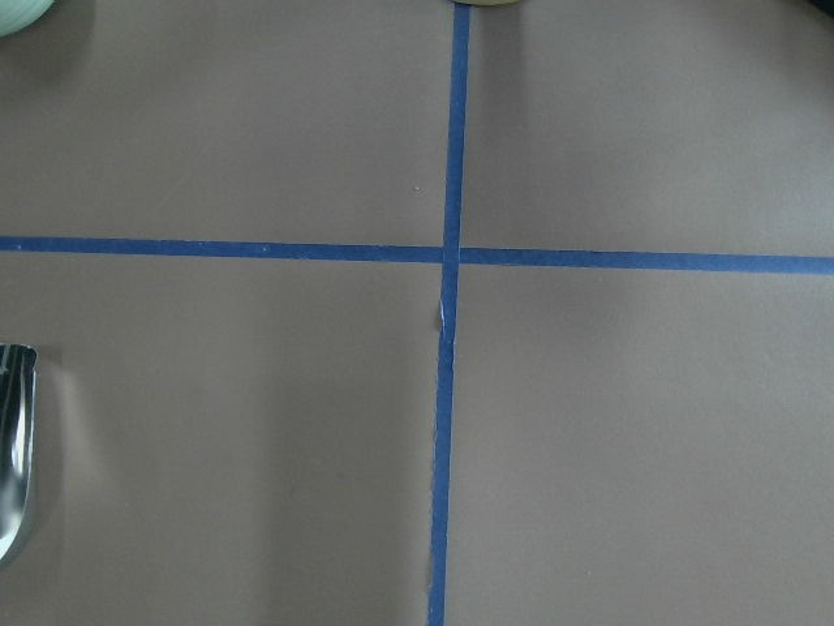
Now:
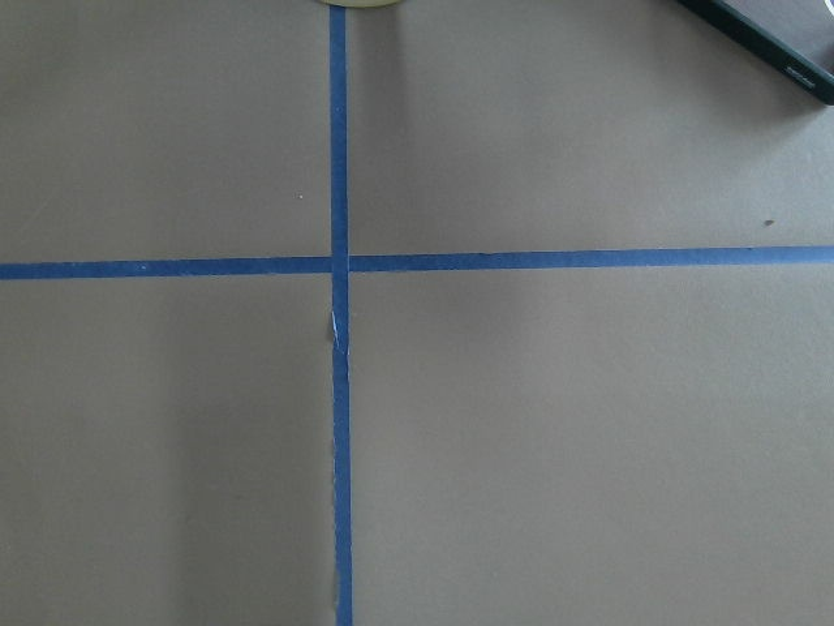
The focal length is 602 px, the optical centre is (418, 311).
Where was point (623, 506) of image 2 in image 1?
[727, 516]
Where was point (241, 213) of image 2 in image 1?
[359, 201]
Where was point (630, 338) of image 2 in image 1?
[743, 345]
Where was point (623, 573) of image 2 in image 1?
[723, 584]
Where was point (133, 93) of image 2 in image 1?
[264, 84]
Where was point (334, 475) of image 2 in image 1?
[434, 461]
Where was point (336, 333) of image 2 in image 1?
[444, 322]
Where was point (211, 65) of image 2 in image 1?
[338, 59]
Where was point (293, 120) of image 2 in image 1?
[413, 114]
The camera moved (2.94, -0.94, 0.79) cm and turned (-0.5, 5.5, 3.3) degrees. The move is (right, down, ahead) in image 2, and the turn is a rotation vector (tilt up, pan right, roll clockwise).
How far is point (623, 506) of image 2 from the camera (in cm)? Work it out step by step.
In image 1: (727, 516)
Lens distortion: small
Without the rotation = (727, 516) rotated by (0.5, -5.5, -3.3) degrees = (667, 486)
Disparity in x = 667 - 623 = 44 px
Pixels from centre = 667 - 418 = 249 px
Depth = (focal length × move right - pixels from centre × move ahead) / disparity = (602 × 2.94 - 249 × 0.79) / 44 = (1769.88 - 196.71) / 44 = 1573.17 / 44 = 35.8 cm
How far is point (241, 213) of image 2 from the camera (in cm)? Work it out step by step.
In image 1: (359, 201)
Lens distortion: small
Without the rotation = (359, 201) rotated by (0.5, -5.5, -3.3) degrees = (293, 199)
Disparity in x = 293 - 241 = 52 px
Pixels from centre = 293 - 418 = -125 px
Depth = (focal length × move right - pixels from centre × move ahead) / disparity = (602 × 2.94 - (-125) × 0.79) / 52 = (1769.88 - (-98.75)) / 52 = 1868.63 / 52 = 35.9 cm
